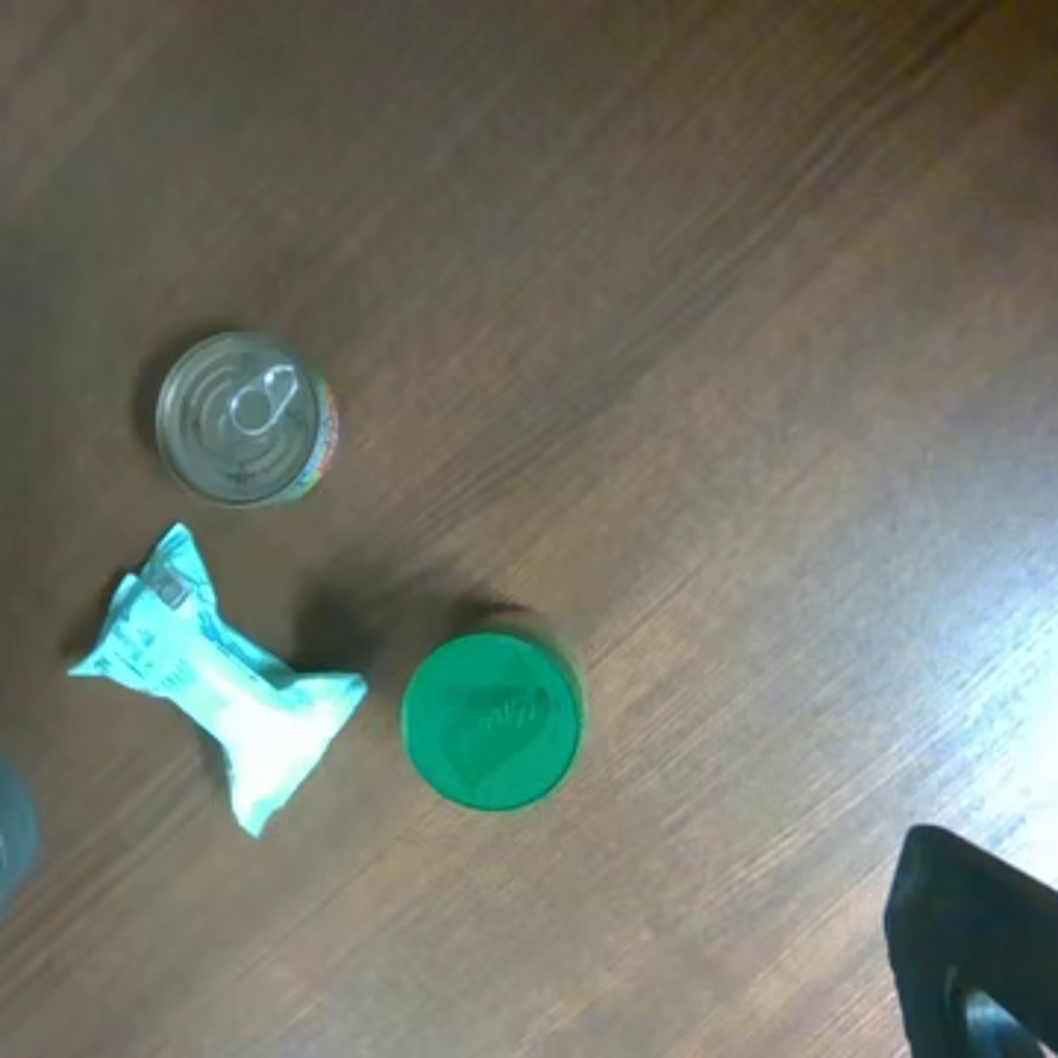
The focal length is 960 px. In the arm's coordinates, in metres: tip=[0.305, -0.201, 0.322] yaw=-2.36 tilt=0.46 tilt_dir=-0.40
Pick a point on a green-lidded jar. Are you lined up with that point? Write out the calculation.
Green-lidded jar: at (495, 689)
Spot straight below the gripper: (555, 603)
Offset right in the picture ≈ -0.018 m
Offset up in the picture ≈ -0.024 m
Picture right, in the arm's axes = (cos(yaw), sin(yaw)) = (cos(-2.36), sin(-2.36)) = (-0.710, -0.704)
Picture up, in the arm's axes = (-sin(yaw), cos(yaw)) = (0.704, -0.710)
Move = offset right * picture right + offset up * picture up = -0.018 * (-0.710, -0.704) + (-0.024) * (0.704, -0.710) = (-0.004, 0.030) m
Goal = tip + move = (0.305, -0.201) + (-0.004, 0.030) = (0.301, -0.171) m
Length of the move = sqrt((-0.004)^2 + 0.030^2) = 0.030 m
Lined up (within 0.02 m)? 0.030 >= 0.02, so no
